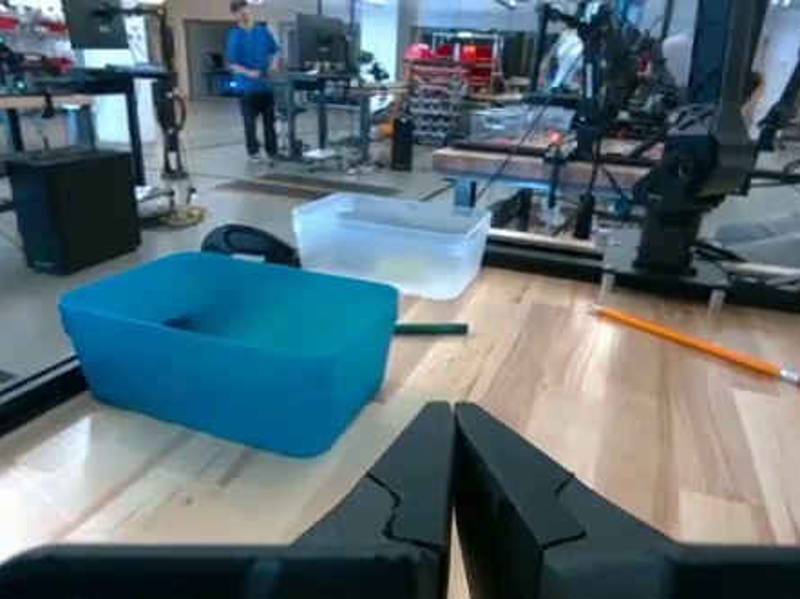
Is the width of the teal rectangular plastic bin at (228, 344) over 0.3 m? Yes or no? no
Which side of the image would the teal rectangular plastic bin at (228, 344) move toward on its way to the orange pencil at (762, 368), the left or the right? right
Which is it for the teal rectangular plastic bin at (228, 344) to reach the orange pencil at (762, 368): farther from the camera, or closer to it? farther
